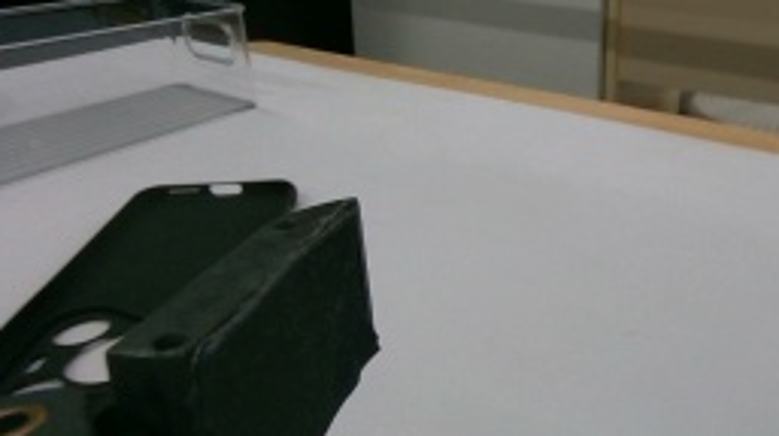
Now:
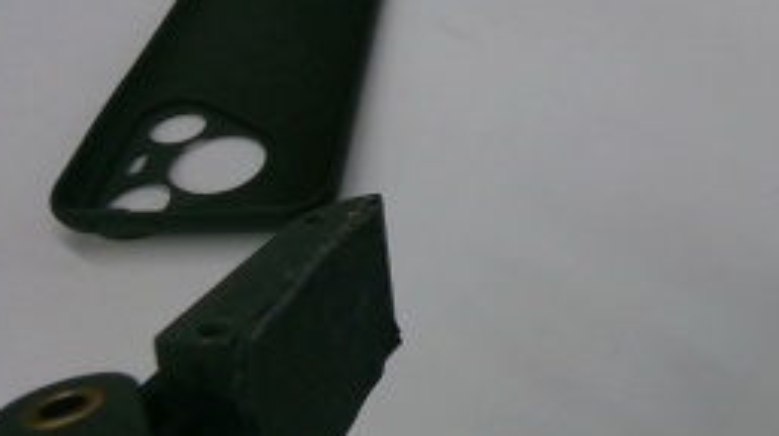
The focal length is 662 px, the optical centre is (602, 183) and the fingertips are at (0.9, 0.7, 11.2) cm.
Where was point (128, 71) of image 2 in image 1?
[39, 290]
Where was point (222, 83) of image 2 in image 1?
[132, 291]
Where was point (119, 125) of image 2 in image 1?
[23, 334]
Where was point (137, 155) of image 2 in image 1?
[37, 358]
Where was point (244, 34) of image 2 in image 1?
[158, 252]
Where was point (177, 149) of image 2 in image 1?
[76, 350]
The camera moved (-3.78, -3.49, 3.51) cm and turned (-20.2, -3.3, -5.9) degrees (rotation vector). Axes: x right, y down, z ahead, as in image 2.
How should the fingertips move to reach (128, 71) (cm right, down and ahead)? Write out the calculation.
Same point in image 1: (39, 290)
Lens distortion: small
Corrected for the turn = (39, 290) rotated by (20.2, 3.3, 5.9) degrees = (95, -1)
Shift in y = -1 − 71 = -72 px
Pixels from centre = -1 − 183 = -184 px
Depth = (focal length × move down − pixels from centre × move ahead) / shift = (662 × (-3.49) − (-184) × 3.51) / (-72) = (-2310.38 − (-645.84)) / (-72) = -1664.54 / (-72) = 23.1 cm
Right of the camera ≈ -16.7 cm
Down from the camera ≈ -4.0 cm
From the fingertips = (right, down, depth) − fingertips = (-16.7, -4.0, 23.1) − (0.9, 0.7, 11.2) = (-17.6, -4.7, 11.9) cm
Between the fingers? no
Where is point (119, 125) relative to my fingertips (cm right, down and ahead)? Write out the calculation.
Same point in image 1: (23, 334)
Lens distortion: small
Corrected for the turn = (23, 334) rotated by (20.2, 3.3, 5.9) degrees = (88, 41)
Shift in y = 41 − 125 = -84 px
Pixels from centre = 41 − 183 = -142 px
Depth = (focal length × move down − pixels from centre × move ahead) / shift = (662 × (-3.49) − (-142) × 3.51) / (-84) = (-2310.38 − (-498.42)) / (-84) = -1811.96 / (-84) = 21.6 cm
Right of the camera ≈ -16.0 cm
Down from the camera ≈ -1.9 cm
From the fingertips = (right, down, depth) − fingertips = (-16.0, -1.9, 21.6) − (0.9, 0.7, 11.2) = (-16.9, -2.6, 10.4) cm
Between the fingers? no
